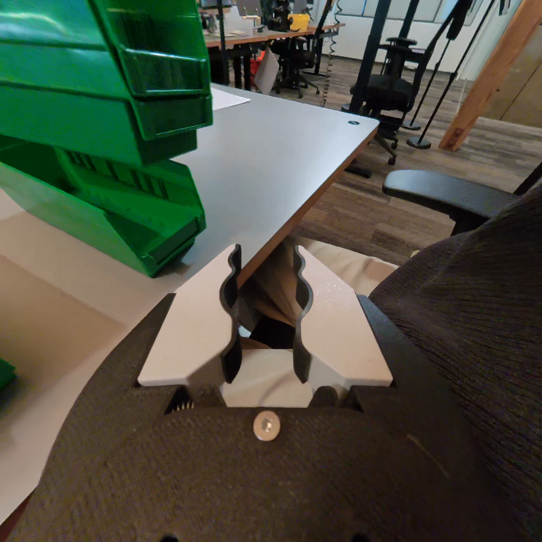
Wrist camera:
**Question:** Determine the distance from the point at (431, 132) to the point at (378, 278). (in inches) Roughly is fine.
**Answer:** It's about 133 inches.

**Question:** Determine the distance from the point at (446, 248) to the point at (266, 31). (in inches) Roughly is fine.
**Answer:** It's about 155 inches.

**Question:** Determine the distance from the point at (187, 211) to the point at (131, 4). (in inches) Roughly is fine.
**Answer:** It's about 7 inches.

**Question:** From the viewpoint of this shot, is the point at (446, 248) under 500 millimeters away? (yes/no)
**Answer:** yes

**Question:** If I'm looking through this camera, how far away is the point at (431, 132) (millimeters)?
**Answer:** The camera is 2734 millimeters from the point at (431, 132).

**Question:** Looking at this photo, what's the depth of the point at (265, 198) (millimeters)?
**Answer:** Roughly 397 millimeters from the viewpoint.

